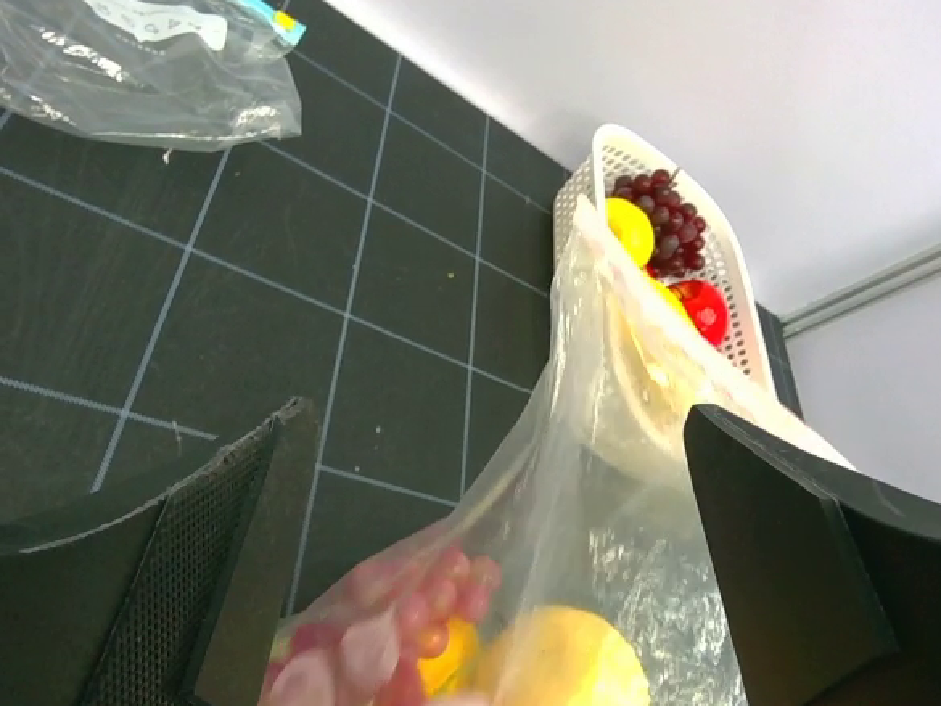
Horizontally, the bag at pixel (x=126, y=50) is offset from the gripper to the left.
To be level with the bag at pixel (x=126, y=50), the gripper must still advance 298 mm.
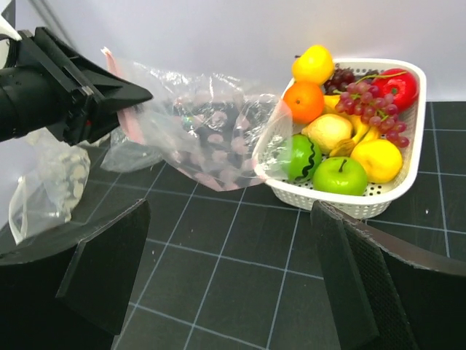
Horizontally, the apple at pixel (x=340, y=175) is offset from the gripper to the right.
To be level with the apple at pixel (x=340, y=175), the gripper must still advance 187 mm.
